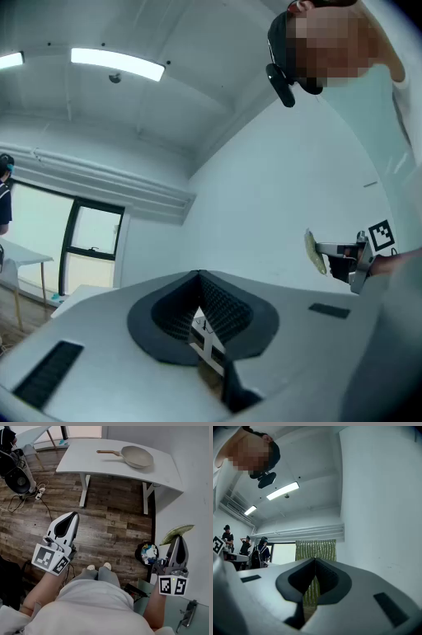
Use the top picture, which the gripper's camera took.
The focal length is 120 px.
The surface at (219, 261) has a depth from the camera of 1.2 m.
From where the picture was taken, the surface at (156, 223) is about 1.9 m away.
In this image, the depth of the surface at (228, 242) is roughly 1.2 m.
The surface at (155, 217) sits 1.9 m from the camera.
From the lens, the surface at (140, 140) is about 1.9 m away.
